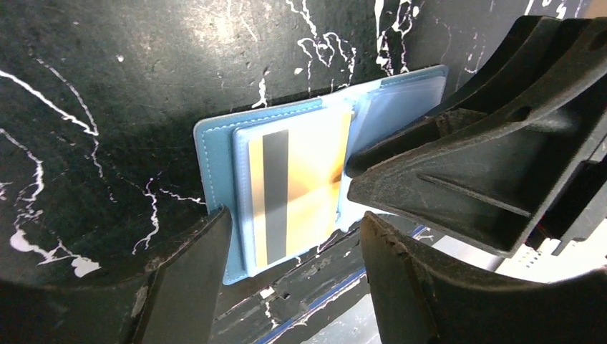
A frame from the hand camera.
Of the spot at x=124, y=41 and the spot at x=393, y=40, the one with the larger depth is the spot at x=393, y=40.
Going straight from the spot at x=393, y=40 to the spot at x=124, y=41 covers 122 millimeters.
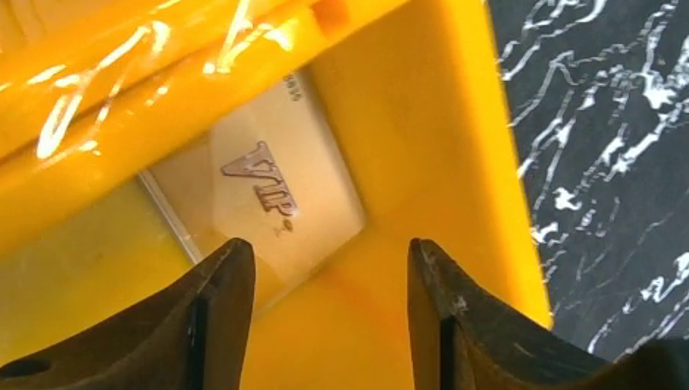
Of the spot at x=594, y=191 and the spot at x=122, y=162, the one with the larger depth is the spot at x=594, y=191.
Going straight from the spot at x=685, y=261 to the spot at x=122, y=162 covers 394 millimeters.
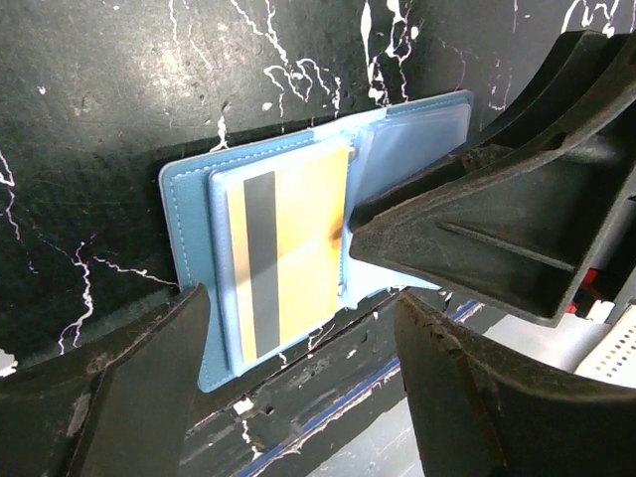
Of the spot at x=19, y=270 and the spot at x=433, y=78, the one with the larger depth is the spot at x=433, y=78.
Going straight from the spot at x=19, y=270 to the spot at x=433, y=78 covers 176 millimeters.
